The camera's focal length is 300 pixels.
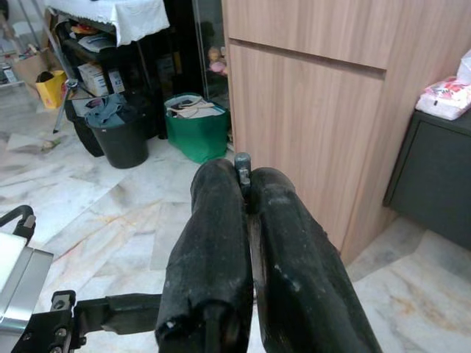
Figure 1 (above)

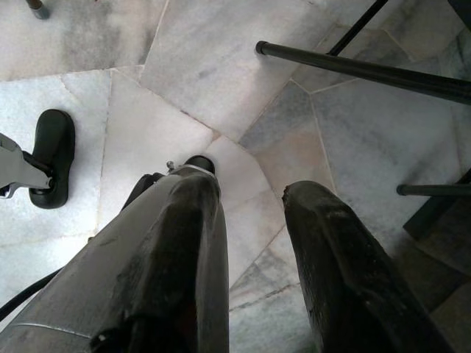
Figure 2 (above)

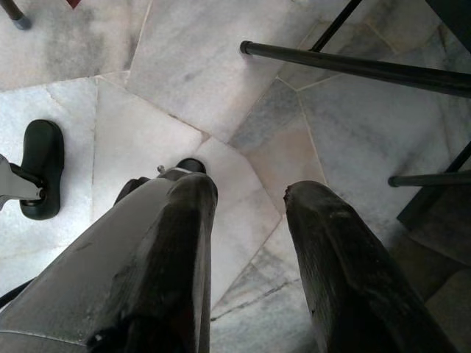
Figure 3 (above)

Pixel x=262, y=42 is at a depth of 59.5 centimeters.
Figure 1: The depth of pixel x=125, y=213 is 140.6 centimeters.
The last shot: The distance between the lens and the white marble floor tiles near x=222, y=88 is 60.2 centimeters.
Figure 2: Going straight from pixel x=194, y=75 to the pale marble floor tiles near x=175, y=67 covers 3.7 centimeters.
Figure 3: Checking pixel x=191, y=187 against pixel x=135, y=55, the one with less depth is pixel x=191, y=187.
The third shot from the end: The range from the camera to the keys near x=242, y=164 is 9.8 centimeters.
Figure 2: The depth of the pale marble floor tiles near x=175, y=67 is 58.7 centimeters.
